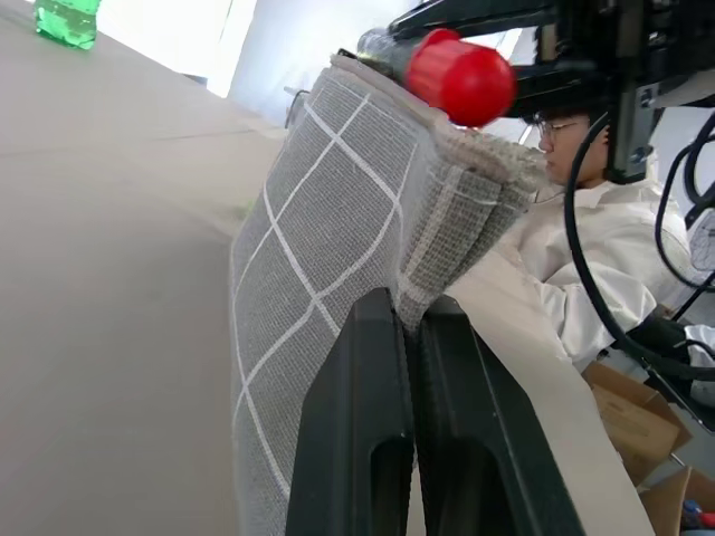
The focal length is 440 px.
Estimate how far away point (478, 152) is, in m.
0.066
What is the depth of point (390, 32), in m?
0.157
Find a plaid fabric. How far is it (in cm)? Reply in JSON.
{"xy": [383, 194], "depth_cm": 12.0}
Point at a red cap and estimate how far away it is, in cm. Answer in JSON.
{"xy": [463, 78], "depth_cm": 9.1}
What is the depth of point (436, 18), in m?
0.150
